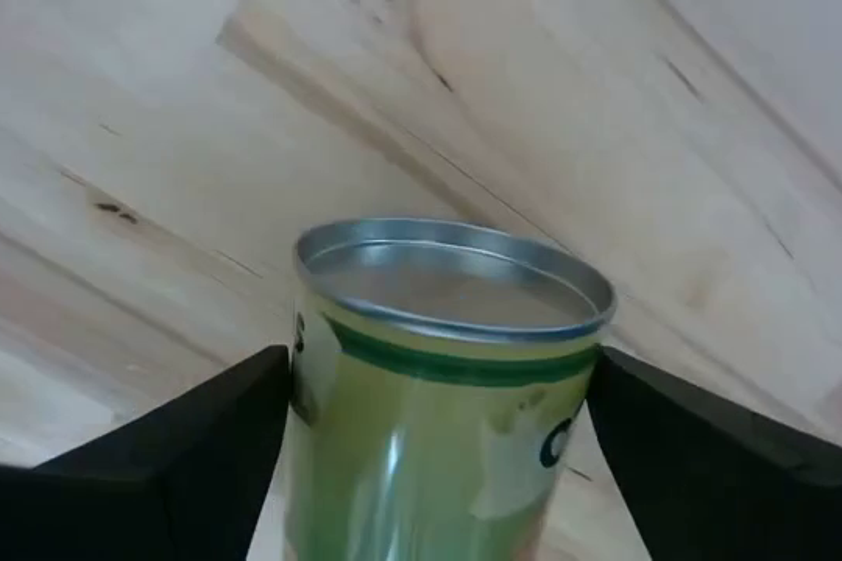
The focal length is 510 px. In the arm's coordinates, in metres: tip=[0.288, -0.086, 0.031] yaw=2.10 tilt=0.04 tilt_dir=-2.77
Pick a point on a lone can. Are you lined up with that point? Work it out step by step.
Lone can: at (442, 388)
Where the gripper would land: (440, 368)
Error right in the image ≈ -0.003 m
Error up in the image ≈ 0.011 m (measured in the arm's xy plane; from this camera angle, the point appears below the landing spot)
Image right, in the arm's axes = (cos(yaw), sin(yaw)) = (cos(2.10), sin(2.10)) = (-0.505, 0.863)
Image up, in the arm's axes = (-sin(yaw), cos(yaw)) = (-0.863, -0.505)
Move = error right × image right + error up × image up = -0.003 × (-0.505, 0.863) + 0.011 × (-0.863, -0.505) = (-0.008, -0.008) m
Goal = tip + move = (0.288, -0.086) + (-0.008, -0.008) = (0.280, -0.094) m
Length of the move = √((-0.008)² + (-0.008)²) = 0.011 m
Lined up (within 0.02 m)? 0.011 < 0.02, so yes
